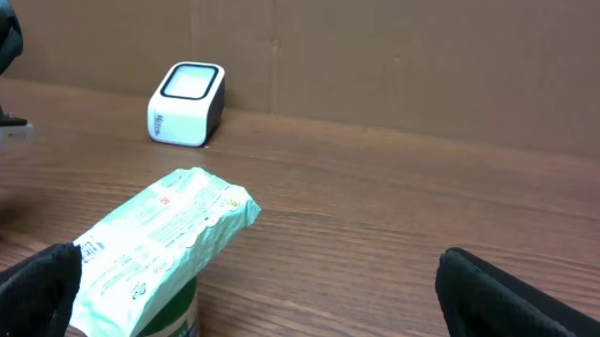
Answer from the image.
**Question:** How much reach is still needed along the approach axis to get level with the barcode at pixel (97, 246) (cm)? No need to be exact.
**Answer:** It's 8cm.

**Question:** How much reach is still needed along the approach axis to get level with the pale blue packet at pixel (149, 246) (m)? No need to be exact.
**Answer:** That'd be 0.08m.

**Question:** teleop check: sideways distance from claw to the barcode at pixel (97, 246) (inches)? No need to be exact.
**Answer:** Should be 3in left.

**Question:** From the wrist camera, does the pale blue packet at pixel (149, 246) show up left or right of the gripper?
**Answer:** I'd say left.

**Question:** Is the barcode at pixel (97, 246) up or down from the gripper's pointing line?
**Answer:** It's down in the gripper's frame.

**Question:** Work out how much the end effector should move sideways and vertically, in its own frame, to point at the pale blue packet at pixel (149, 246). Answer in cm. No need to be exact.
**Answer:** Shift 6cm left and 7cm down.

